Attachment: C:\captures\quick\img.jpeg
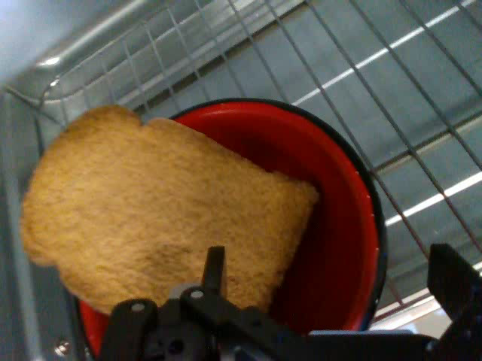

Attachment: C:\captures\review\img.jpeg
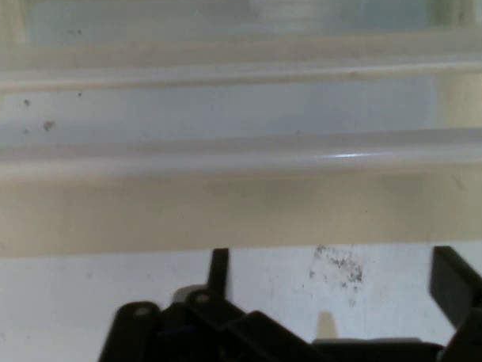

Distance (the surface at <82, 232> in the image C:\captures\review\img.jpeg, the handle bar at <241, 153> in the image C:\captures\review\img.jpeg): 0.145 m
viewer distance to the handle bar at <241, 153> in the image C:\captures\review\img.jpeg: 0.253 m
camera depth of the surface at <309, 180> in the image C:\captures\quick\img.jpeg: 0.232 m
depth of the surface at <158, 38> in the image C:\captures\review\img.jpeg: 0.393 m
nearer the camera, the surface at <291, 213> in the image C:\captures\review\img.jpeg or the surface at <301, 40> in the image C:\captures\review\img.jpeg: the surface at <291, 213> in the image C:\captures\review\img.jpeg
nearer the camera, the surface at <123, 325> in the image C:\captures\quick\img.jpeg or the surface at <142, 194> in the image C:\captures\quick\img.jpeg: the surface at <123, 325> in the image C:\captures\quick\img.jpeg
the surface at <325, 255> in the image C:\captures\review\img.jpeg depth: 0.324 m
